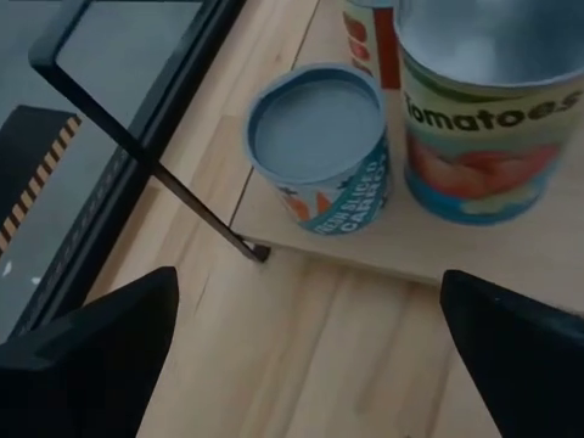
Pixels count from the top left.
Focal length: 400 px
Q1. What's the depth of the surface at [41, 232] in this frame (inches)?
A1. I'd say 61.7 inches.

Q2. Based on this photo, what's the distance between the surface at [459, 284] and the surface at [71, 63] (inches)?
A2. The distance is about 95.7 inches.

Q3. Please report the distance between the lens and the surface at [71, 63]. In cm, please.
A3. Maybe 204.0 centimeters.

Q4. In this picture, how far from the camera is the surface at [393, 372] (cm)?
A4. I'd say 21.4 centimeters.

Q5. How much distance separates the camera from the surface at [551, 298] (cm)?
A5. The camera is 16.9 centimeters from the surface at [551, 298].

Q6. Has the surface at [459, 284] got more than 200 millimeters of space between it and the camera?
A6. nope

